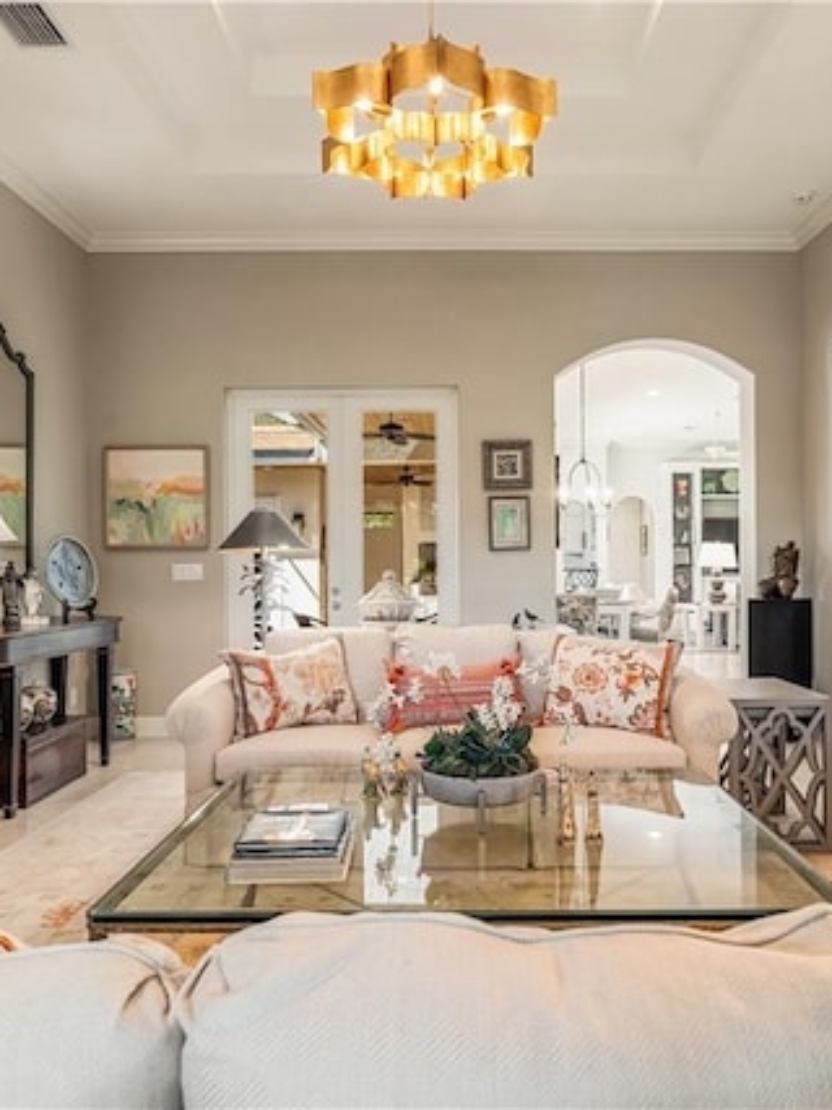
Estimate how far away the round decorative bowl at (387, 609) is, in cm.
534.8
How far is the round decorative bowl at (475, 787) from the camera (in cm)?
244.1
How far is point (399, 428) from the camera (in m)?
5.973
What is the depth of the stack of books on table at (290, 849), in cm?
205.1
